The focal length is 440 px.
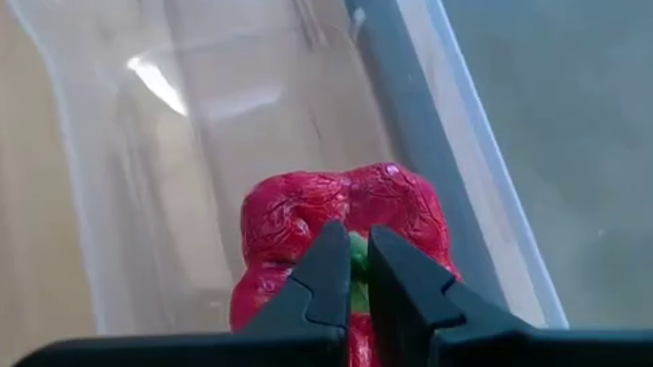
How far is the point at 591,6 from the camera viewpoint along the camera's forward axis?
1.31 meters

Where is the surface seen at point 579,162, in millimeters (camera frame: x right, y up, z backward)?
(691, 58, -1192)

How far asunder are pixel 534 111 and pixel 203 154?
47.33 inches

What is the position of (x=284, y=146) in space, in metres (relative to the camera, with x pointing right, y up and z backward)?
(-0.021, 0.019, -0.218)

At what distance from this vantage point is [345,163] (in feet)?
0.71

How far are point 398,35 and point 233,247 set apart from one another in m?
0.14

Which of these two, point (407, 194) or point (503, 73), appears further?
point (503, 73)

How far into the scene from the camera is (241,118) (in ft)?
0.72

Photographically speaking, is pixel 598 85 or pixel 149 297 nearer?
pixel 149 297

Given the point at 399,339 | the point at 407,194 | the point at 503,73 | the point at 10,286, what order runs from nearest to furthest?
the point at 399,339 < the point at 407,194 < the point at 10,286 < the point at 503,73

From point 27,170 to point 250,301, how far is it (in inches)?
5.90

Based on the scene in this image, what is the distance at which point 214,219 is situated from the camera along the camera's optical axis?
209 mm

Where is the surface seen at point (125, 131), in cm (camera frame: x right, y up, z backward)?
(-9.9, 2.6, -21.3)

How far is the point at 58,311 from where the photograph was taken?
0.639ft

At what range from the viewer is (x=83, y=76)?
0.22 meters

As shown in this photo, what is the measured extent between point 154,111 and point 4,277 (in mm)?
100

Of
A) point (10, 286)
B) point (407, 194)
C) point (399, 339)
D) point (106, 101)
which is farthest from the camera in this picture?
point (106, 101)

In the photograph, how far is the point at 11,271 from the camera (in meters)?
0.20

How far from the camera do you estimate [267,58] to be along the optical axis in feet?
0.74

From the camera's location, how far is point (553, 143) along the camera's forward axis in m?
1.20

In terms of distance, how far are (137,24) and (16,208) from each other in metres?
0.11

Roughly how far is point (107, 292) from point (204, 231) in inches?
1.98
